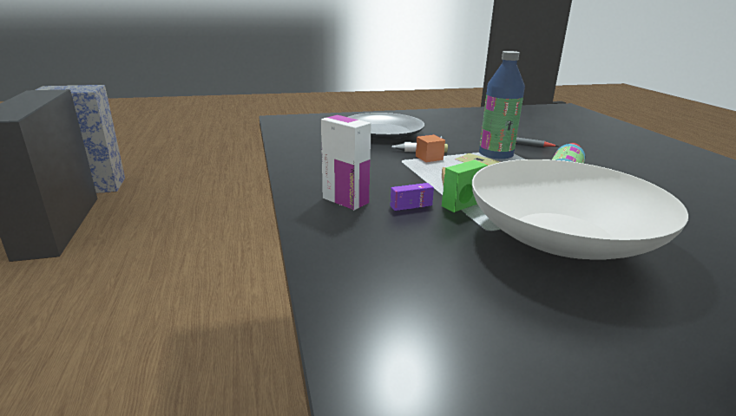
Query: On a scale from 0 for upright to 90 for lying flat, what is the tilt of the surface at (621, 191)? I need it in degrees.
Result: 37°
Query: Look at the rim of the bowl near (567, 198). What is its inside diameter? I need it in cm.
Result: 25 centimetres
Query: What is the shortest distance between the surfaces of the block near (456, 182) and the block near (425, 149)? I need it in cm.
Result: 17 centimetres
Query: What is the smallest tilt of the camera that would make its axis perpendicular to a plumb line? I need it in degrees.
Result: 25°
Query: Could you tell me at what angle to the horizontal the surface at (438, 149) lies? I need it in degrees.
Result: 90°
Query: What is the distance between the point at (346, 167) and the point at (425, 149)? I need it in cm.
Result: 25 centimetres
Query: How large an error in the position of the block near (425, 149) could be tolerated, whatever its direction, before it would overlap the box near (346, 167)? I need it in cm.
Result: 21 centimetres
